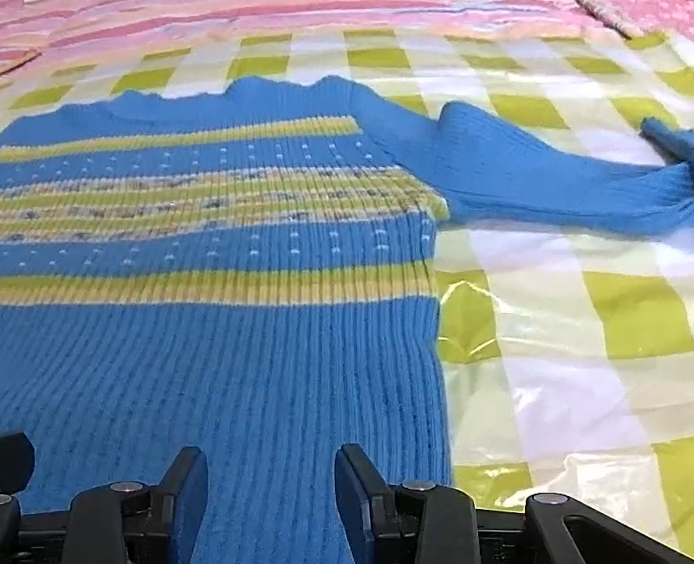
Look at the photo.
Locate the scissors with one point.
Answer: No scissors visible.
